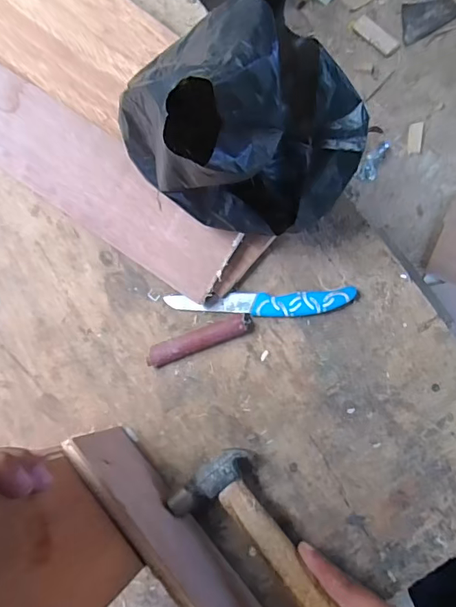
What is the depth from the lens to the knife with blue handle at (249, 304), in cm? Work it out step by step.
Edges: (165, 304), (359, 293)
Real size parallel to the image plane ≈ 18.8 cm
Size in the image = √((359 - 165)² + (304 - 293)²) = 194 px
Focal length ≈ 470 px
Depth = focal length · real size / size in the image = 470 · 18.8 / 194 = 45.5 cm
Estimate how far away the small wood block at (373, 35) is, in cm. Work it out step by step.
Edges: (356, 19), (395, 51)
Real size parallel to the image plane ≈ 14.5 cm
Size in the image = √((395 - 356)² + (51 - 19)²) = 50 px
Depth = focal length · real size / size in the image = 470 · 14.5 / 50 = 136.3 cm
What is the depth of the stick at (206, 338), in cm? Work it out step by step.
Edges: (147, 360), (251, 319)
Real size parallel to the image plane ≈ 10.8 cm
Size in the image = √((251 - 147)² + (360 - 319)²) = 112 px
Depth = focal length · real size / size in the image = 470 · 10.8 / 112 = 45.3 cm
